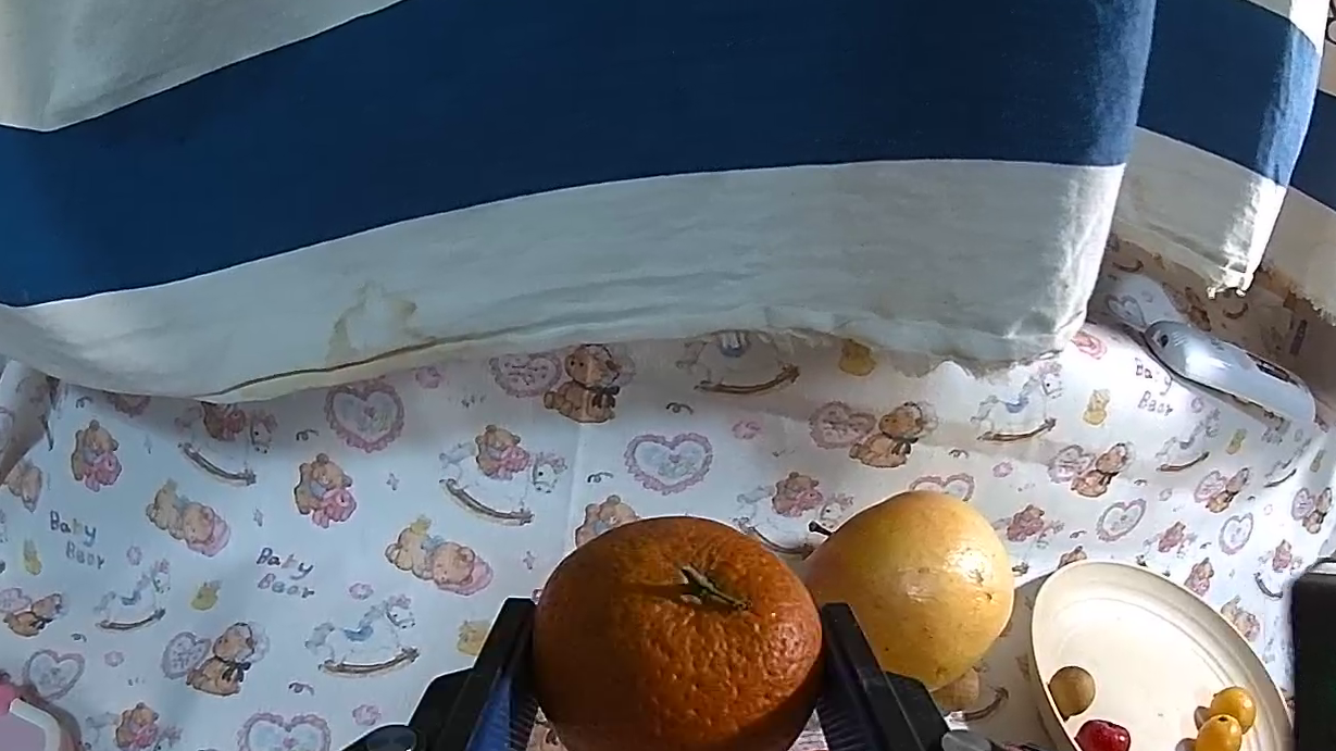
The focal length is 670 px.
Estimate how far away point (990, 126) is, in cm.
12.5
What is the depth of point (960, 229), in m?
0.137
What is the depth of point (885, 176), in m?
0.145
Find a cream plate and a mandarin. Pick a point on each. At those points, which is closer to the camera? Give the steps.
Cream plate: pixel (1153, 642), depth: about 30.2 cm
Mandarin: pixel (676, 651), depth: about 9.3 cm
Compare the depths: 9.3 < 30.2
Answer: mandarin
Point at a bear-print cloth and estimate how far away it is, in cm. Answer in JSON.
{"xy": [261, 542], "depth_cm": 26.9}
